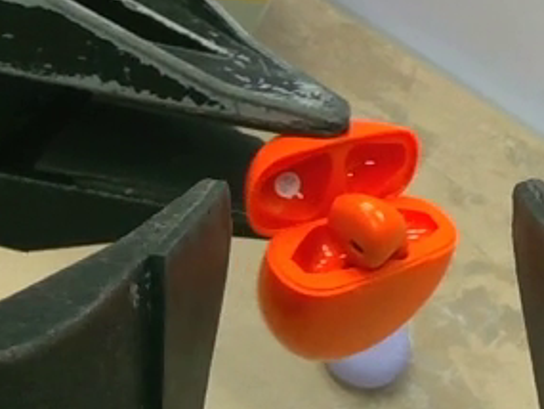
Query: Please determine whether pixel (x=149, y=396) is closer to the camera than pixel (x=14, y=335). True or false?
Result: false
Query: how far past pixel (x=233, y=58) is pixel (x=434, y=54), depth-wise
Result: 19.6 inches
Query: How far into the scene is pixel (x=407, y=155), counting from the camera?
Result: 6.9 inches
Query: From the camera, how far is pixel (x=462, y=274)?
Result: 19.1 inches
